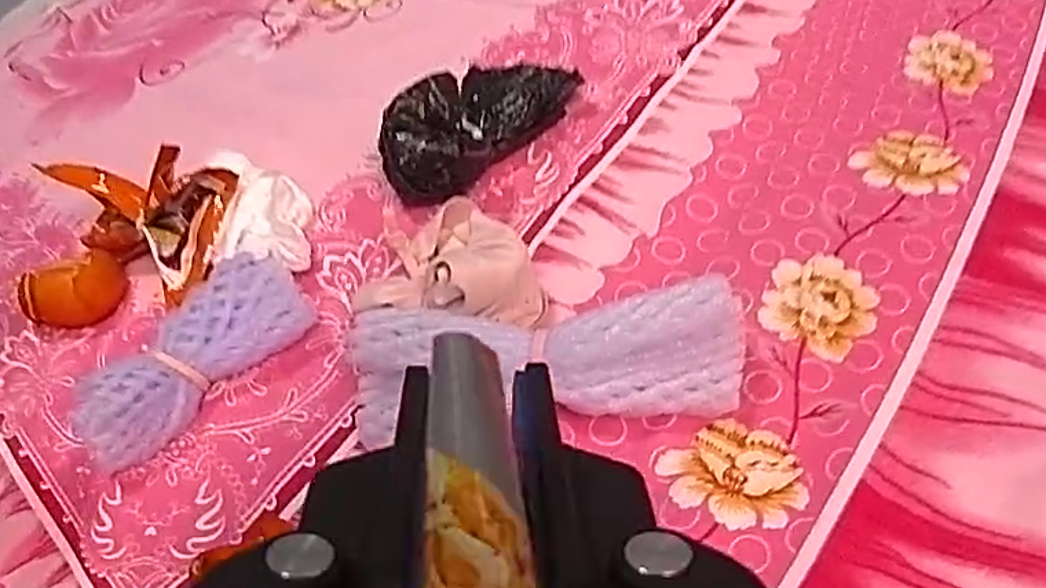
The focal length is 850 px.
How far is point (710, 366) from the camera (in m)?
0.289
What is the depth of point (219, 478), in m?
0.338
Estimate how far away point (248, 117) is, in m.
0.563
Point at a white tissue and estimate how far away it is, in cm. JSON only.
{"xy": [271, 212], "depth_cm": 43.0}
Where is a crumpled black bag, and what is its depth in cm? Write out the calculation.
Location: (471, 130)
Endpoints: (446, 71), (504, 159)
Size in the image = sqrt((504 - 446)^2 + (159 - 71)^2) = 105 px
Actual size: about 5.3 cm
Distance = focal length * actual size / size in the image = 850 * 5.3 / 105 = 42.9 cm
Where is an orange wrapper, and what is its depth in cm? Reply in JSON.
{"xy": [161, 205], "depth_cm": 44.6}
